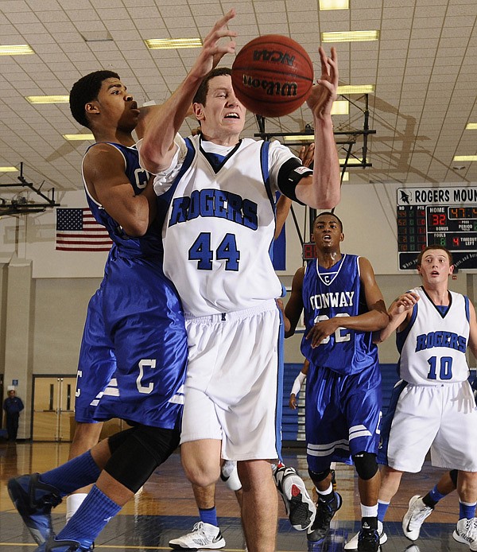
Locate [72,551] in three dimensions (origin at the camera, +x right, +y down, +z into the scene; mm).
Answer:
(-611, 1015, 2650)

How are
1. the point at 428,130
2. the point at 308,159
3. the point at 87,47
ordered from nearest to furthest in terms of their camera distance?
the point at 308,159 → the point at 87,47 → the point at 428,130

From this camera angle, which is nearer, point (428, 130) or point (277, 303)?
point (277, 303)

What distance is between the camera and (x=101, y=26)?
10.9 metres

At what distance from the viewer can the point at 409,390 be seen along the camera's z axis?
555 cm

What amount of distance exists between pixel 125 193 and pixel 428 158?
1462cm

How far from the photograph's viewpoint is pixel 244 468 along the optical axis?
2.95 m

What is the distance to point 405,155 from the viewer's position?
54.1ft

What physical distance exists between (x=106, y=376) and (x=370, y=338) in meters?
2.65

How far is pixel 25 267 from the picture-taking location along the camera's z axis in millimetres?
19922

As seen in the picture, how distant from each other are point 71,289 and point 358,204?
8131 mm

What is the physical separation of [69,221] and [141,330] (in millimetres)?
16703

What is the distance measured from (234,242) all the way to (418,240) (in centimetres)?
1523

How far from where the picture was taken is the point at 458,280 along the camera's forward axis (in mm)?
18125

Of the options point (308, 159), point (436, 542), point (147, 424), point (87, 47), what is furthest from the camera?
point (87, 47)

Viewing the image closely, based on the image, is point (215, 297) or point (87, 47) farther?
point (87, 47)

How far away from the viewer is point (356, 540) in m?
4.86

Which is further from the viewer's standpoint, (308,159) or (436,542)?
(436,542)

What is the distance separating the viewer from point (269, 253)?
3.17 meters

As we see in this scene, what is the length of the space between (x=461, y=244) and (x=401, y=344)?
12.0m

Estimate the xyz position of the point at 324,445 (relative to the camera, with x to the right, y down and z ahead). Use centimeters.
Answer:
(67, 131, 557)

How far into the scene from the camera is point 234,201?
10.2 feet

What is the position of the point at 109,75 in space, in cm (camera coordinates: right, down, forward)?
(-72, -111, 399)
